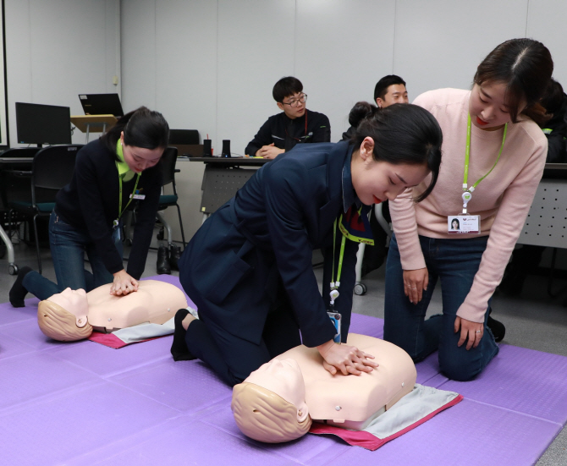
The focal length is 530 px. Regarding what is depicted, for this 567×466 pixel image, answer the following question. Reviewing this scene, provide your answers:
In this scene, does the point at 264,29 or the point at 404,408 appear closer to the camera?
the point at 404,408

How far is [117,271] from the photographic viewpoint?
2082 millimetres

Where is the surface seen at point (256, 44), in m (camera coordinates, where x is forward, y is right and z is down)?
(5.20, -0.26, -1.86)

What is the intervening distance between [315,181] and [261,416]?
56cm

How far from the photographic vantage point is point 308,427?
4.14ft

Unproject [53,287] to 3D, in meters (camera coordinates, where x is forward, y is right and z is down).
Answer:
(2.22, -0.97, 0.23)

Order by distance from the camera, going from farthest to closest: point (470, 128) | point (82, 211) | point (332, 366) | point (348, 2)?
1. point (348, 2)
2. point (82, 211)
3. point (470, 128)
4. point (332, 366)

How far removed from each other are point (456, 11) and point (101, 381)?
371 cm

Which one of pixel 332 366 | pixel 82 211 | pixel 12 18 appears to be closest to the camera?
pixel 332 366

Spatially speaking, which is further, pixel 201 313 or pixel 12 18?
pixel 12 18

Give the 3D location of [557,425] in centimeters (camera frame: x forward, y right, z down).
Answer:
(137, 71, 50)

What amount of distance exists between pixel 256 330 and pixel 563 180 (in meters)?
1.63

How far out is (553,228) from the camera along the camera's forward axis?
2.35 metres

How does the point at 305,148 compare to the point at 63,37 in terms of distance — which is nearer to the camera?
the point at 305,148

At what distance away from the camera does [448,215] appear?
1703mm

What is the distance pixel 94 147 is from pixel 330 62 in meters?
3.09

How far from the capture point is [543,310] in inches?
106

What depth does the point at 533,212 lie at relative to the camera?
240cm

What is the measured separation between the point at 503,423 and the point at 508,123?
0.85m

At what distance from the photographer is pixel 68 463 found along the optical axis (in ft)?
3.73

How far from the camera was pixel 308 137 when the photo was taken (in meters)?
3.52

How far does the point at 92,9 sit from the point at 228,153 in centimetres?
352

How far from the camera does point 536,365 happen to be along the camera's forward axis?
5.93 ft
